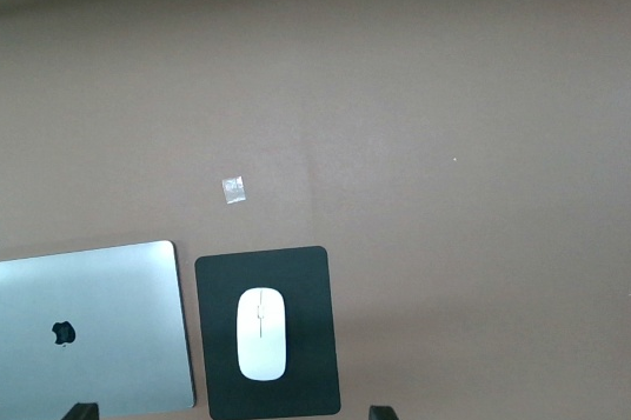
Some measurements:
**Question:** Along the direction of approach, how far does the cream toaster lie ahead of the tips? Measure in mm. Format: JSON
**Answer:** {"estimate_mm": null}

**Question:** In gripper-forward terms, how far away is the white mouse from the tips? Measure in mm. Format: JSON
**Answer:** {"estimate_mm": 364}

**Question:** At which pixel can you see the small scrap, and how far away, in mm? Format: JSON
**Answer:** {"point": [233, 191], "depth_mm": 555}

